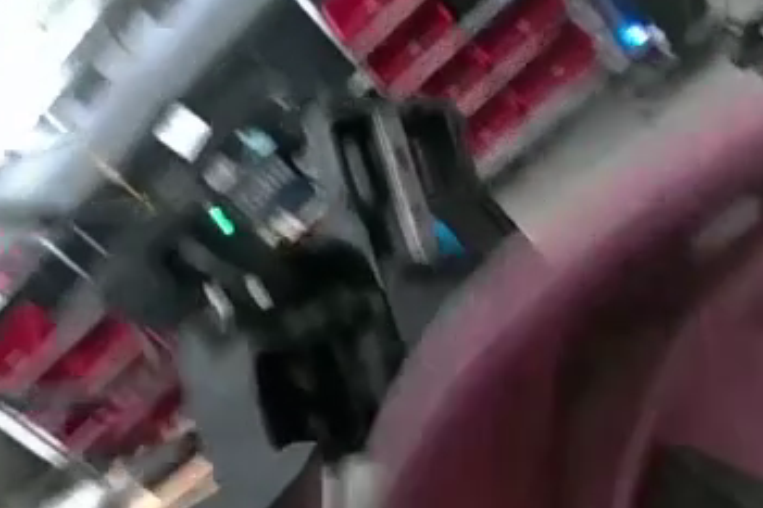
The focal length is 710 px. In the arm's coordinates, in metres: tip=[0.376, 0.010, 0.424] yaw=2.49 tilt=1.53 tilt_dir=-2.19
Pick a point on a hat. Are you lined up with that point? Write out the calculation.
Hat: at (596, 394)
Spot straight below the gripper: (514, 500)
Error right in the picture ≈ 0.019 m
Error up in the picture ≈ 0.015 m
Picture right, in the arm's axes = (cos(yaw), sin(yaw)) = (cos(2.49), sin(2.49)) = (-0.795, 0.606)
Picture up, in the arm's axes = (-sin(yaw), cos(yaw)) = (-0.606, -0.795)
Move = error right × picture right + error up × picture up = 0.019 × (-0.795, 0.606) + 0.015 × (-0.606, -0.795) = (-0.024, 0.000) m
Goal = tip + move = (0.376, 0.010) + (-0.024, 0.000) = (0.352, 0.010) m
Distance to move = √((-0.024)² + 0.000²) = 0.024 m
Lined up (within 0.02 m)? 0.024 ≥ 0.02, so no
